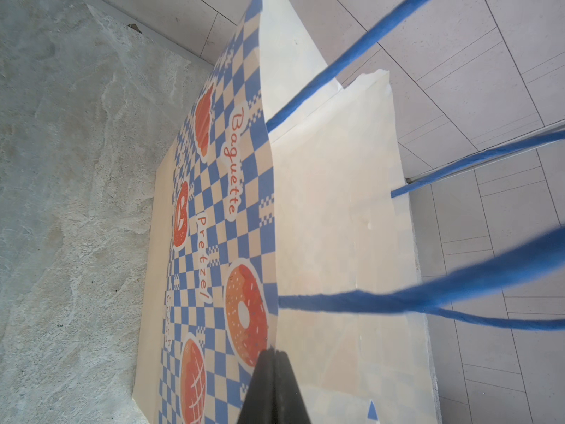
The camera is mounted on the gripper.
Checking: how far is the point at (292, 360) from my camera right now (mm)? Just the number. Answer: 240
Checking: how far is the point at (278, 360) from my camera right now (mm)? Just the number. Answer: 79
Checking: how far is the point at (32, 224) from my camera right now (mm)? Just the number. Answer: 241
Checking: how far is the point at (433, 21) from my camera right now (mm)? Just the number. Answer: 442
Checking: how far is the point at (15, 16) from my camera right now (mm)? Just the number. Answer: 279
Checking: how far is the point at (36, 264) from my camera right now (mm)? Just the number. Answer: 235
